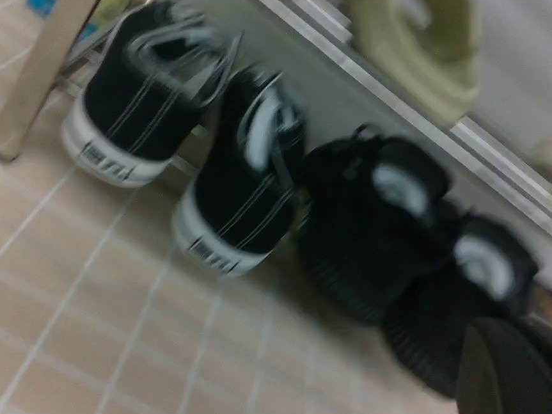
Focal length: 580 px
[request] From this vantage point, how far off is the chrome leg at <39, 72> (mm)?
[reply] 380 mm.
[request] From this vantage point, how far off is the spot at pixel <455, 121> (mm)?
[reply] 400 mm.
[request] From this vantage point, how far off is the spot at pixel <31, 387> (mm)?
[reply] 316 mm.
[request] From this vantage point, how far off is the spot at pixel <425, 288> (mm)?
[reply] 423 mm.
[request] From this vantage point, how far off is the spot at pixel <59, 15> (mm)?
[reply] 359 mm.
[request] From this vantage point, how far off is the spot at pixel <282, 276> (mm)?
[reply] 533 mm.
